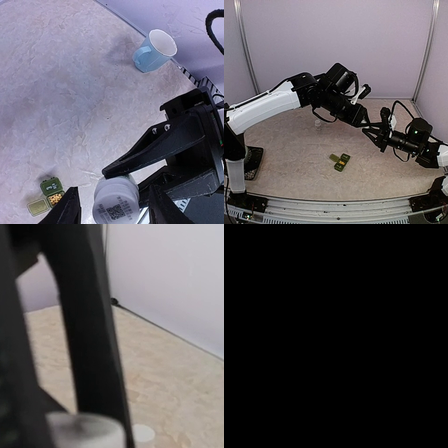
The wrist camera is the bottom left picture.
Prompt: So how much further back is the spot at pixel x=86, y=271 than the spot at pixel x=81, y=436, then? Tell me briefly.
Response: 29 mm more distance.

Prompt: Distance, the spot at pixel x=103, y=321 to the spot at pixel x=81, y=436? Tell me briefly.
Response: Approximately 36 mm.

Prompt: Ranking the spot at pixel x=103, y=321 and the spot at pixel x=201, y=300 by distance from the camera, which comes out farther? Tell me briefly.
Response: I think the spot at pixel x=201, y=300.

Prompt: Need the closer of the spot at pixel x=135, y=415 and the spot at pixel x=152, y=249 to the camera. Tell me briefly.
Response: The spot at pixel x=135, y=415 is nearer.

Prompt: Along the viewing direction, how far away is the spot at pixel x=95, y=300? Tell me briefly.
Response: It's about 107 mm away.

